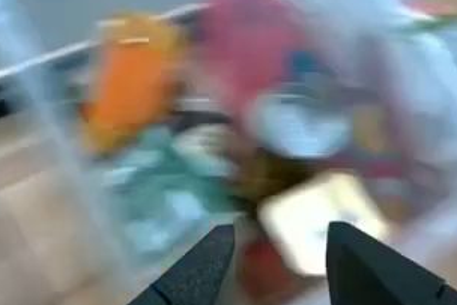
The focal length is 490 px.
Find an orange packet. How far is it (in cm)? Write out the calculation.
Location: (128, 86)
Edges: (120, 149), (150, 14)
Span in the image = √((150 - 120)² + (149 - 14)²) = 138 px
Actual span ≈ 8.7 cm
Depth = focal length · actual span / span in the image = 490 · 8.7 / 138 = 30.9 cm
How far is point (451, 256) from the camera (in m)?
0.376
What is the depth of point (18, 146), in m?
0.341
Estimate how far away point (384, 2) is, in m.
0.345
